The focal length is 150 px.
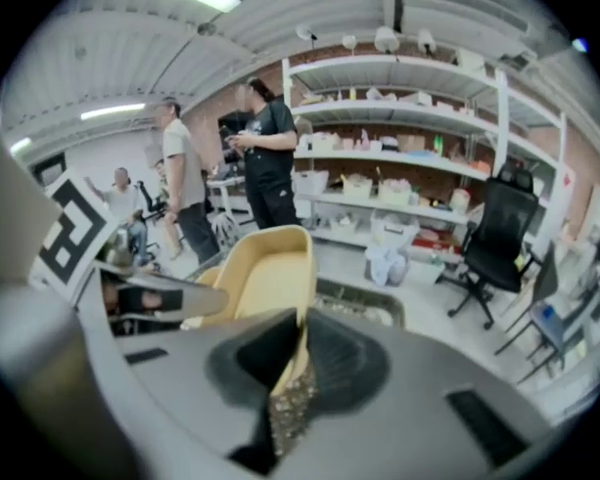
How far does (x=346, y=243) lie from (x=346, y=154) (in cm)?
96.4

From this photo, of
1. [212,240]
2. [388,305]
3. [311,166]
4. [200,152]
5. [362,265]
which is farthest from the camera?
[200,152]

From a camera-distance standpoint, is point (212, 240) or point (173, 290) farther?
point (212, 240)

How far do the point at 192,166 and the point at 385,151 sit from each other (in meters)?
1.573

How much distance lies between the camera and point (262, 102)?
2.441 feet

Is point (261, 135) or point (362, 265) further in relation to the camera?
point (362, 265)

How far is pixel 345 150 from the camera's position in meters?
1.131

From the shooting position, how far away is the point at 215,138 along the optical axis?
88.50 inches

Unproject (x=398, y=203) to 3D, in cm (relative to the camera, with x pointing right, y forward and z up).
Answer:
(83.7, 108.1, 30.2)

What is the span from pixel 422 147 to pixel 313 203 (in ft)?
4.788

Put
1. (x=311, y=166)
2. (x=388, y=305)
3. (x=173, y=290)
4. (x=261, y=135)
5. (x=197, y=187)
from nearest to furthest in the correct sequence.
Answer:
(x=173, y=290) < (x=388, y=305) < (x=261, y=135) < (x=197, y=187) < (x=311, y=166)

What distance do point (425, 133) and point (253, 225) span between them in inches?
102.26

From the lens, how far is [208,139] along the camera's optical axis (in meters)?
2.319

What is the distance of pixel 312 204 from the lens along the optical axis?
80.80 inches

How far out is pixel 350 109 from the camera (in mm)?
979

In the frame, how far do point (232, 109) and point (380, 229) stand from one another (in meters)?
2.898

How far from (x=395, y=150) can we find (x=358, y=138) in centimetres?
53.5

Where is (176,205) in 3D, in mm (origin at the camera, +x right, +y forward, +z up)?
(-812, 789, 218)

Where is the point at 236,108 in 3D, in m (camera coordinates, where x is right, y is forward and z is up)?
(-1.072, 1.812, 2.182)

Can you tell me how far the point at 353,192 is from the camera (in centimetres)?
123.5

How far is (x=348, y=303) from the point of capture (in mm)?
335

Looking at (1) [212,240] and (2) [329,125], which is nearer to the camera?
(1) [212,240]

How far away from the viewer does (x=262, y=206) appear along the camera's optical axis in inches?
42.78
